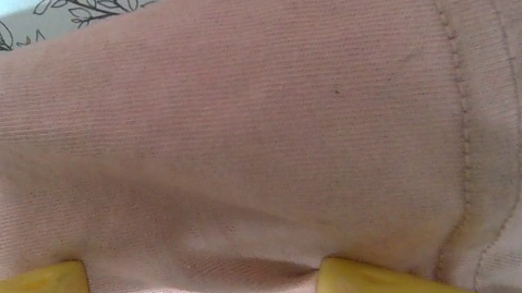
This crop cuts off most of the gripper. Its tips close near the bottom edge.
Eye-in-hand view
Prompt: Which horizontal and vertical shift centers the end effector on the pink fabric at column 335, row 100?
Response: right 2.2 cm, up 4.4 cm

